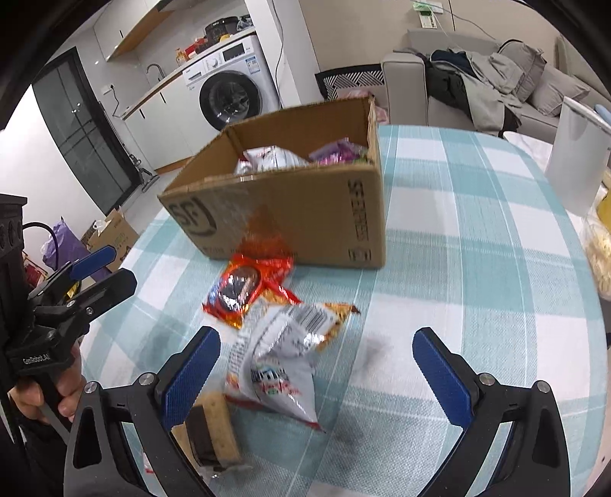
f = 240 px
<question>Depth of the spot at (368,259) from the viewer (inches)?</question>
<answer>approx. 8.1 in</answer>
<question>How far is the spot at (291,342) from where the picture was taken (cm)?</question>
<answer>approx. 13.8 cm</answer>
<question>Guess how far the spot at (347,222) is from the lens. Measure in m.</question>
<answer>approx. 0.172 m</answer>
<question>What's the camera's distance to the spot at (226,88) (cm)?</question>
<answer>approx. 121.0 cm</answer>
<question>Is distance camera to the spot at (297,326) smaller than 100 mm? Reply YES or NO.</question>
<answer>NO</answer>
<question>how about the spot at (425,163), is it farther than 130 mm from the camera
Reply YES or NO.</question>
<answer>YES</answer>
